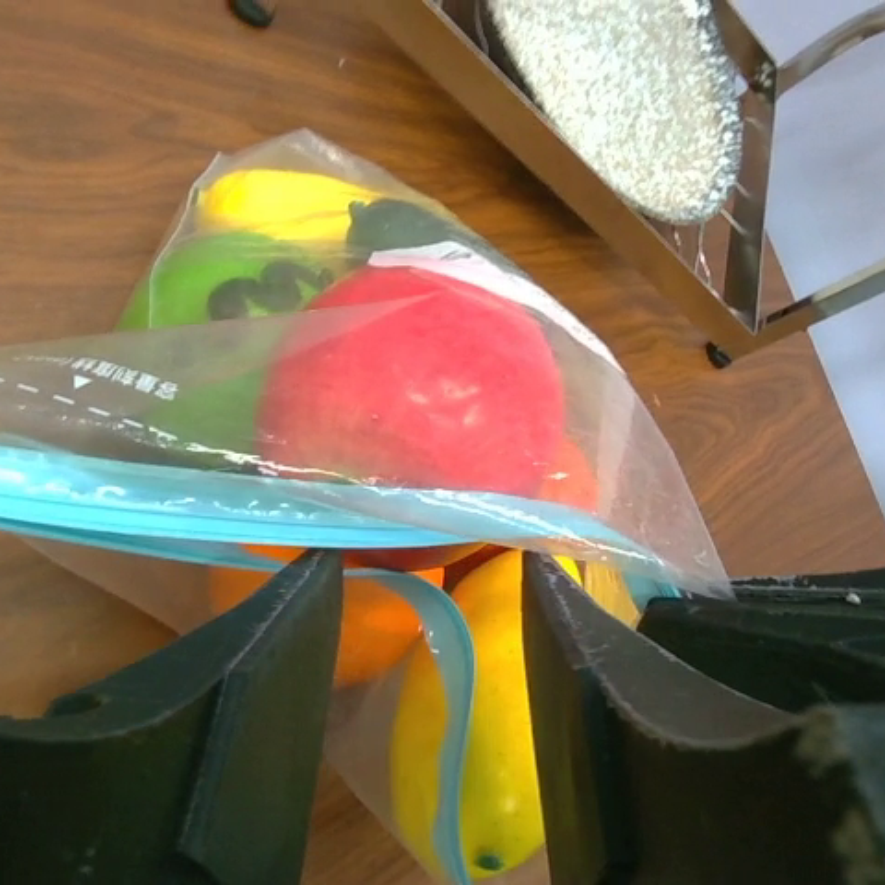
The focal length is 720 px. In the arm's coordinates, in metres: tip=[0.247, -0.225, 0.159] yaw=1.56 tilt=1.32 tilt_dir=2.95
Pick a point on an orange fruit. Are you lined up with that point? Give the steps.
Orange fruit: pixel (378, 622)
Going straight down, the gripper lands at: (431, 567)
Gap right in the picture ≈ 0.017 m (as if seen from straight overhead; perspective puts the point's pixel left of the landing spot)
Gap up in the picture ≈ -0.002 m
Picture right, in the arm's axes = (cos(yaw), sin(yaw)) = (cos(1.56), sin(1.56)) = (0.011, 1.000)
Picture up, in the arm's axes = (-sin(yaw), cos(yaw)) = (-1.000, 0.011)
Move = gap right · picture right + gap up · picture up = 0.017 · (0.011, 1.000) + (-0.002) · (-1.000, 0.011) = (0.002, 0.017) m
New position = tip + move = (0.247, -0.225) + (0.002, 0.017) = (0.249, -0.208) m
Length of the move = √(0.002² + 0.017²) = 0.017 m
Lined up (within 0.02 m)? 0.017 < 0.02, so yes
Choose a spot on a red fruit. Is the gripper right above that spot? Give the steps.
Red fruit: pixel (412, 378)
Going straight down, the gripper lands at: (431, 567)
Gap right in the picture ≈ -0.010 m
Gap up in the picture ≈ 0.038 m
Picture right, in the arm's axes = (cos(yaw), sin(yaw)) = (cos(1.56), sin(1.56)) = (0.011, 1.000)
Picture up, in the arm's axes = (-sin(yaw), cos(yaw)) = (-1.000, 0.011)
Move = gap right · picture right + gap up · picture up = -0.010 · (0.011, 1.000) + 0.038 · (-1.000, 0.011) = (-0.038, -0.010) m
New position = tip + move = (0.247, -0.225) + (-0.038, -0.010) = (0.209, -0.235) m
Length of the move = √((-0.038)² + (-0.010)²) = 0.039 m
Lined up (within 0.02 m)? 0.039 ≥ 0.02, so no
